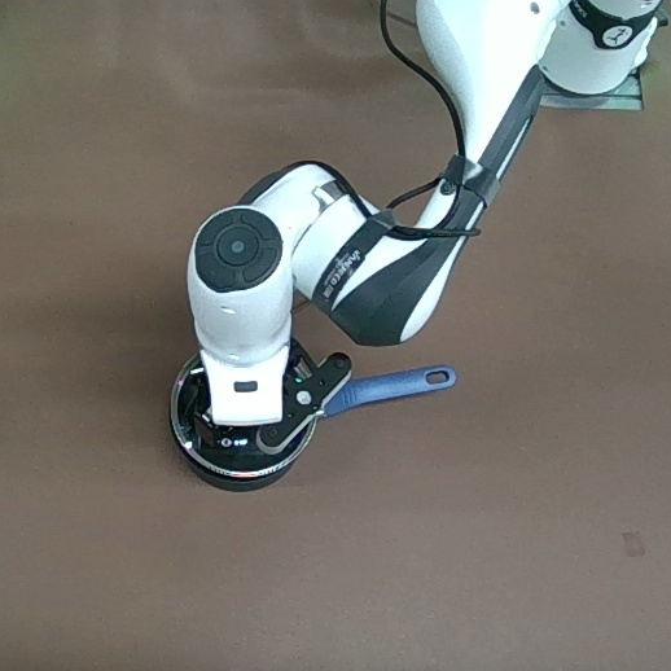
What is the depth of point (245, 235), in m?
0.646
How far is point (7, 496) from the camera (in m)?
1.062
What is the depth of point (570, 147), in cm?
121.9
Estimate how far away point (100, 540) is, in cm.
104.2
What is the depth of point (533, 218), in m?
1.185
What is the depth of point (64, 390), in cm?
110.7
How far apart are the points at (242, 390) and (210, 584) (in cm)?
36.2
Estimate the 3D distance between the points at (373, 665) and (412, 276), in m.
0.533
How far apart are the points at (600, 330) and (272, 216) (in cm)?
66.8
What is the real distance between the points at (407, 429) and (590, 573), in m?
0.277
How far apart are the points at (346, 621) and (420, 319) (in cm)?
47.0
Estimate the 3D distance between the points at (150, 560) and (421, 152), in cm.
68.9
